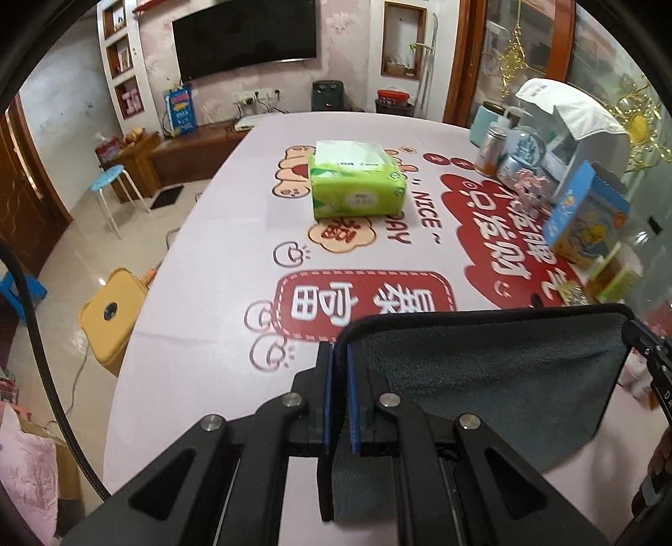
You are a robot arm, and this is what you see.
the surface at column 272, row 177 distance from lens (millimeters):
448
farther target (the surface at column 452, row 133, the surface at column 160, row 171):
surface at column 160, row 171
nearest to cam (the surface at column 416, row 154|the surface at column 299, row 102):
surface at column 416, row 154
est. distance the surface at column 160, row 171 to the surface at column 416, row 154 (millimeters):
2159
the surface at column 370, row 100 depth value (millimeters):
1558
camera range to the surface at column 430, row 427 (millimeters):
62
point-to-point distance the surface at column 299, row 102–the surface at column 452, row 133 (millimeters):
1533
